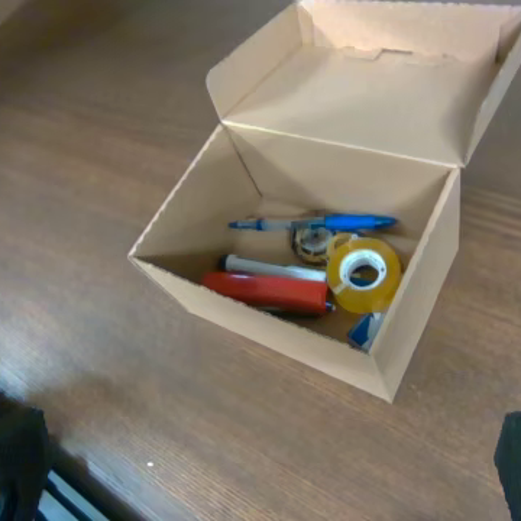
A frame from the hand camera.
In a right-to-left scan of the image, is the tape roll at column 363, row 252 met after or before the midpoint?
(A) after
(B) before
B

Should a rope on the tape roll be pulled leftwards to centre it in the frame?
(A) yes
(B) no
A

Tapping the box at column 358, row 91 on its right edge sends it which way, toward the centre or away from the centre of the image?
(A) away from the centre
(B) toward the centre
B

